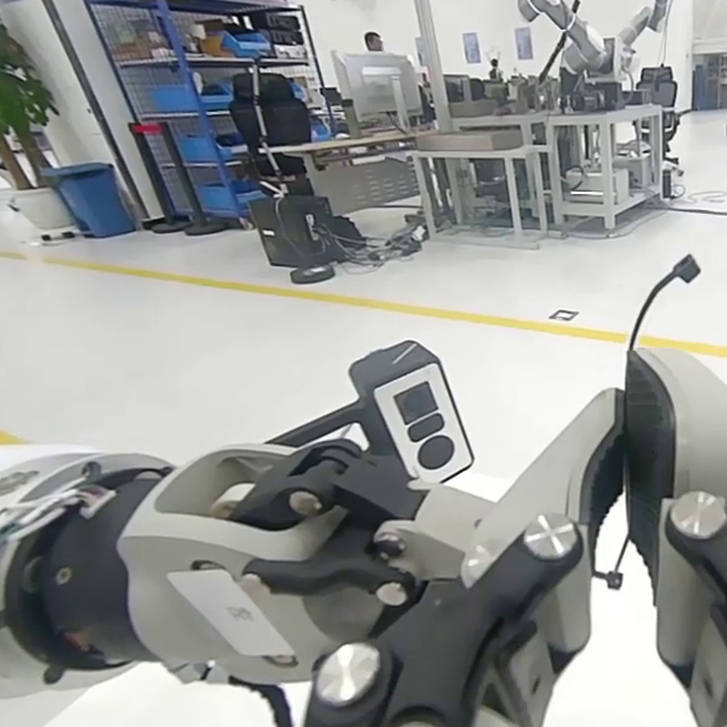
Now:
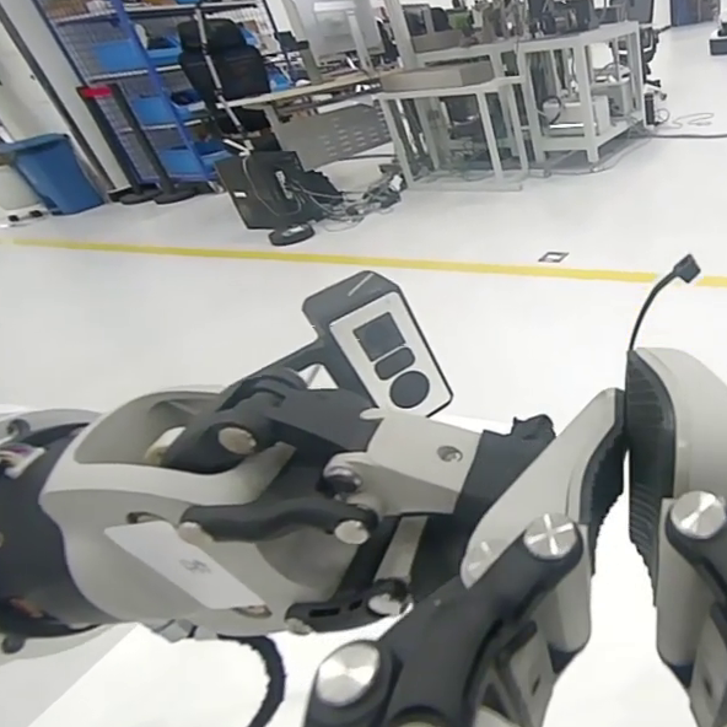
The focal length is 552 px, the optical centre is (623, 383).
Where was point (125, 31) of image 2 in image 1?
[183, 77]
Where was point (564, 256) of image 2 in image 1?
[574, 314]
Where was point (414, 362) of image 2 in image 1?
[443, 427]
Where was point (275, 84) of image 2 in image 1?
[316, 134]
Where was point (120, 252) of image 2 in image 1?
[145, 278]
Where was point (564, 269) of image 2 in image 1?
[574, 328]
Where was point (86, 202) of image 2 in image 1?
[119, 227]
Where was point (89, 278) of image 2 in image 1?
[110, 300]
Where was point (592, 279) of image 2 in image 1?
[601, 339]
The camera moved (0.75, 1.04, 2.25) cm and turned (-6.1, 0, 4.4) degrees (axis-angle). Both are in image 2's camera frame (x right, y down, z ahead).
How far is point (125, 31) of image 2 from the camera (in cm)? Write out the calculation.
Match in image 1: (183, 77)
Lens distortion: small
Without the rotation = (183, 77) rotated by (6.1, 0, -4.4) degrees = (128, 33)
Parallax in x = 128 − 125 = 3 px, too small to triangulate
Depth by eye ≈ 365.7 cm
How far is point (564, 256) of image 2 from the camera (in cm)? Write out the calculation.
Match in image 1: (574, 314)
Lens distortion: small
Without the rotation = (574, 314) rotated by (6.1, 0, -4.4) degrees = (566, 257)
Parallax in x = 566 − 564 = 2 px, too small to triangulate
Depth by eye ≈ 263.8 cm
